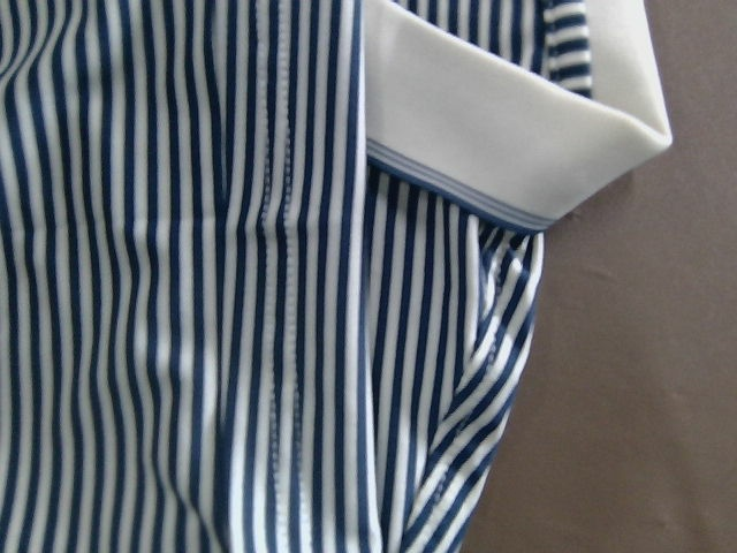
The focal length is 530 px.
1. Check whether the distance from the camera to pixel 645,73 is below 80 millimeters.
no
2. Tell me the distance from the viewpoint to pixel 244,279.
Maybe 150 millimeters.
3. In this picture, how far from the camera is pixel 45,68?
About 151 millimeters from the camera.
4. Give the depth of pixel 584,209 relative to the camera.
I'd estimate 159 millimeters.
